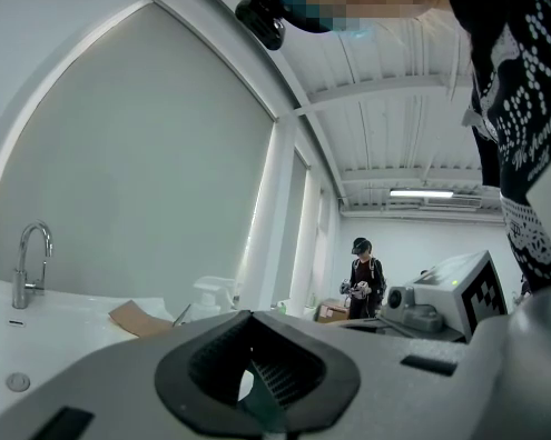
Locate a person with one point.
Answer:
(362, 272)

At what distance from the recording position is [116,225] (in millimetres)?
580

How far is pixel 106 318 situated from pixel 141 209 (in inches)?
21.75

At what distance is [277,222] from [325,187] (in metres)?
1.774

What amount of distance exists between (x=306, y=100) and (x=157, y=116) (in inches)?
68.16

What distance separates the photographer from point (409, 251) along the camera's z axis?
10.007 ft

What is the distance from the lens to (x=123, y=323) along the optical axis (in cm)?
34.4

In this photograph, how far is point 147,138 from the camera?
0.716 metres

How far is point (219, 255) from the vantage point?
121.3 cm

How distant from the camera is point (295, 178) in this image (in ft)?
7.509

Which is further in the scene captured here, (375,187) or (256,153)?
(375,187)

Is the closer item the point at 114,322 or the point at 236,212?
the point at 114,322

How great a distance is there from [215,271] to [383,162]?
3.313 meters

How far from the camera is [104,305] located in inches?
14.35

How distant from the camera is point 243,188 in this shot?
4.860ft

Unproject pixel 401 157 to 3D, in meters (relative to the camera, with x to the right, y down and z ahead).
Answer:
(2.255, -1.130, 2.609)

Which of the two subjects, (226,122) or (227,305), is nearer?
(227,305)

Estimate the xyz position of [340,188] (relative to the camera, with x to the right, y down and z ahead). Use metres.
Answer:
(1.279, -0.630, 3.252)
